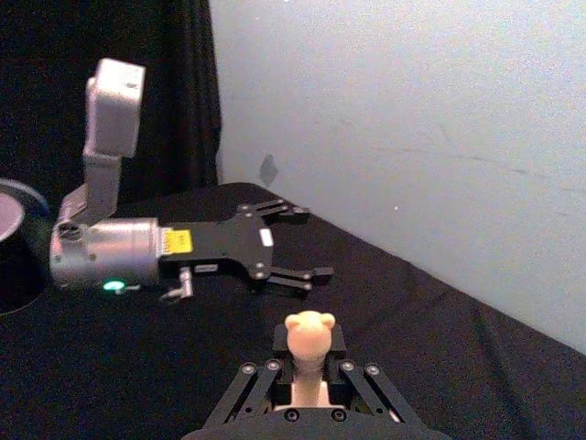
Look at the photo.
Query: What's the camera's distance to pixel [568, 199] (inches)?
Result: 14.9 inches
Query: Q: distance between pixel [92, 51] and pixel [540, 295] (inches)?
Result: 35.3 inches
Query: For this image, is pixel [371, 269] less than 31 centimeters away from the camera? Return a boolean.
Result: false
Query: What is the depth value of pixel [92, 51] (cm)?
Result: 74.7 centimeters
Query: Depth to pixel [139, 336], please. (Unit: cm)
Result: 39.1 centimeters
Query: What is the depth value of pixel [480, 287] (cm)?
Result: 47.8 centimeters
